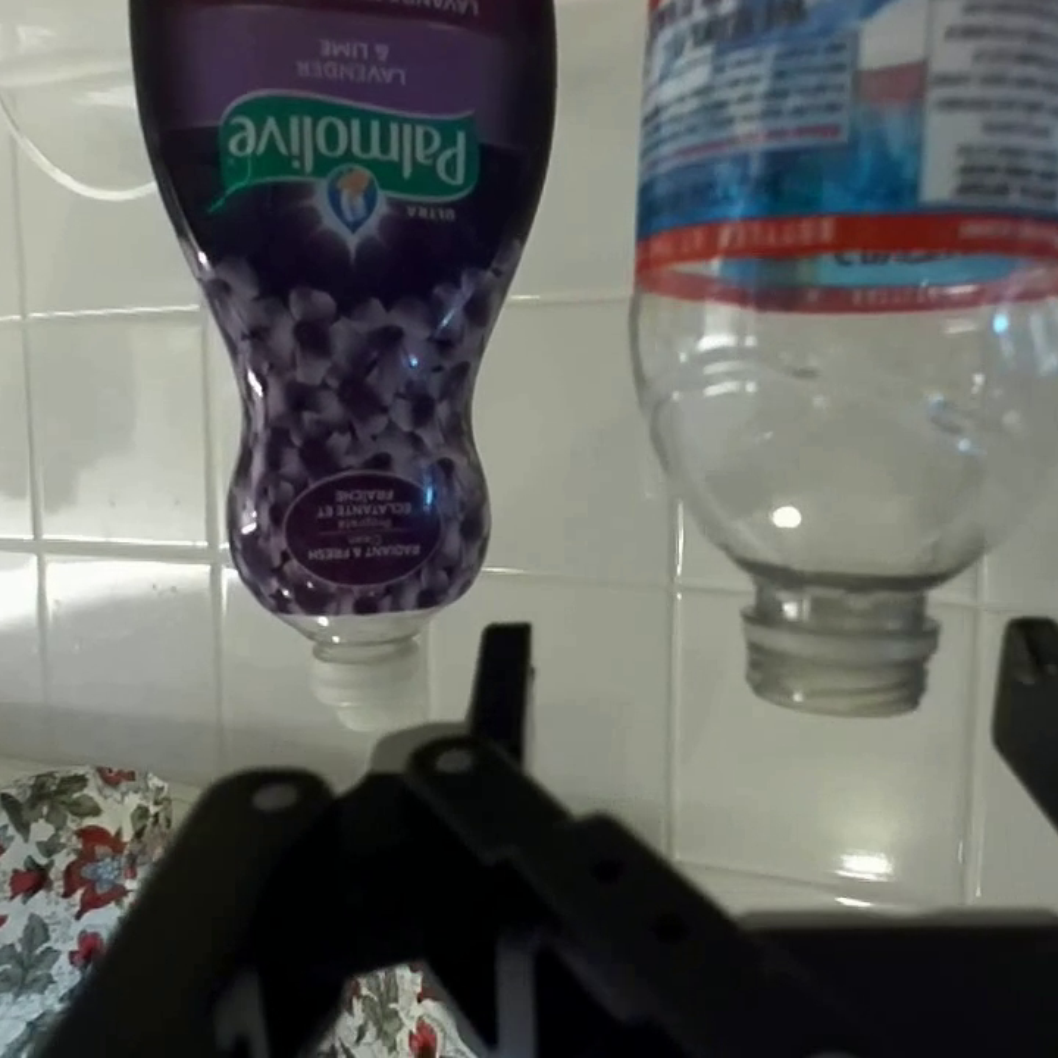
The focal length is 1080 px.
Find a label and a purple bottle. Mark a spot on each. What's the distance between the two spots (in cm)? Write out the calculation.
Label: at (365, 519), depth ≈ 25.8 cm
Purple bottle: at (346, 115), depth ≈ 24.5 cm
Difference in the image plane ≈ 9.2 cm
Depth difference = 25.8 − 24.5 = 1.3 cm
Straight-line distance = √(difference in the image plane² + depth difference²) = √(9.2² + 1.3²) = 9.3 cm
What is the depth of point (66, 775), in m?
0.468
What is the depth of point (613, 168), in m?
0.398
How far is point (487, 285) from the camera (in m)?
0.268
